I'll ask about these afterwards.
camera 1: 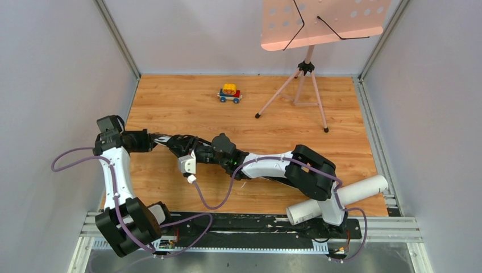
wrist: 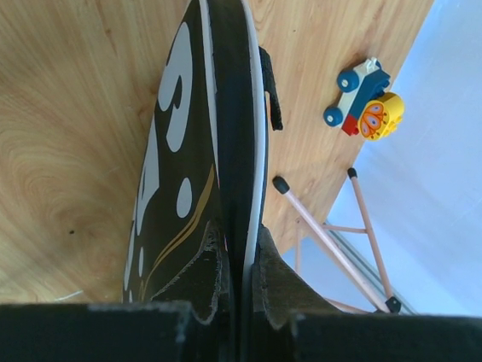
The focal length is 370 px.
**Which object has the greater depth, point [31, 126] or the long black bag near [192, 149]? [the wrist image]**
That's point [31, 126].

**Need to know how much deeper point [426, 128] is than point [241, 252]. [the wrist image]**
Roughly 554 millimetres.

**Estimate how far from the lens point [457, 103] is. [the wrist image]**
Depth: 584 millimetres.

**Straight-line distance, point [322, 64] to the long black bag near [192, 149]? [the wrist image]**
322 millimetres or so.

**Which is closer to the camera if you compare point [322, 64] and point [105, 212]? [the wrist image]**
point [105, 212]

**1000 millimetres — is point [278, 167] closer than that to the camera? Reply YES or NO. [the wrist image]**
YES

